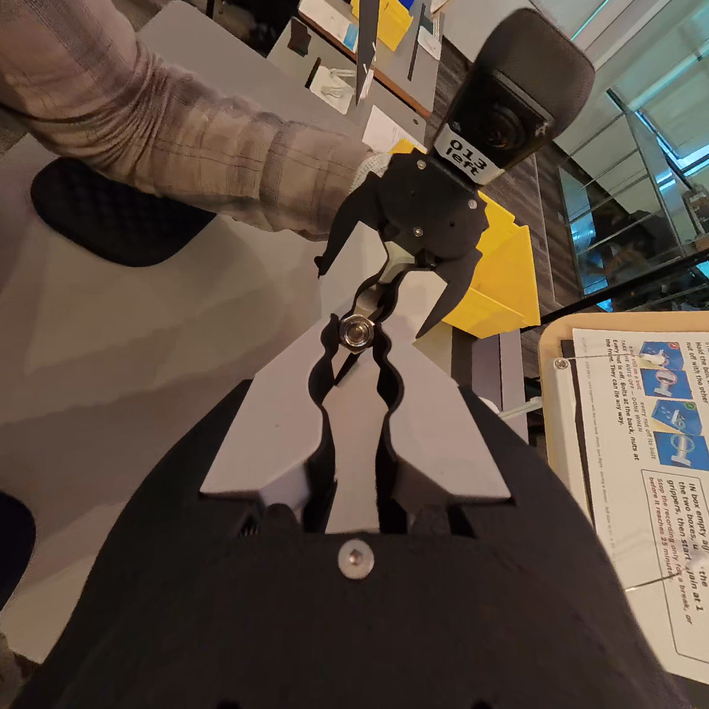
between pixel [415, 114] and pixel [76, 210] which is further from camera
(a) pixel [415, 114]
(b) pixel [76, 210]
(a)
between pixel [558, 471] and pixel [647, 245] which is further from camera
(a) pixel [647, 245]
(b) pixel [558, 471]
(a)
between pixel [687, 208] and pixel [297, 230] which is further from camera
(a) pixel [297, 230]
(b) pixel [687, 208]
(b)
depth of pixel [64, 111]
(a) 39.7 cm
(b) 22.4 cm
(b)
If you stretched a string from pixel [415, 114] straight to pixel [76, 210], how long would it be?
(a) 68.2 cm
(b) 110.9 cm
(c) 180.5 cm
(c)
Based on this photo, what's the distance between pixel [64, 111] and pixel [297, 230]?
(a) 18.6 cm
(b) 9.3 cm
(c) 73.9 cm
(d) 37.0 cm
(a)
